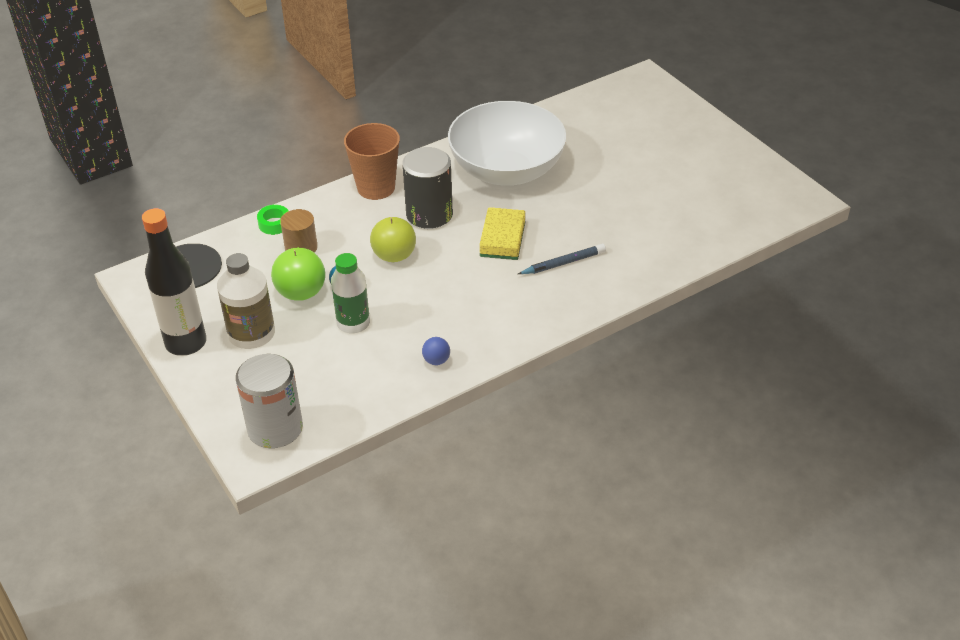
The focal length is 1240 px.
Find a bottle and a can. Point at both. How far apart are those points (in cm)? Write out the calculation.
Bottle: at (172, 289), depth ≈ 166.4 cm
Can: at (269, 400), depth ≈ 155.9 cm
Difference in the image plane ≈ 20.5 cm
Depth difference = 166.4 - 155.9 = 10.5 cm
Straight-line distance = sqrt(difference in the image plane^2 + depth difference^2) = sqrt(20.5^2 + 10.5^2) = 23.0 cm
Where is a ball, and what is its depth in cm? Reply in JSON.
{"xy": [436, 350], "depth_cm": 170.4}
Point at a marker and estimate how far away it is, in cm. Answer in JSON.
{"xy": [564, 259], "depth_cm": 186.7}
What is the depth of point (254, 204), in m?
3.10
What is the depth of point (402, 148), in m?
3.25
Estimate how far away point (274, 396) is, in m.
1.56
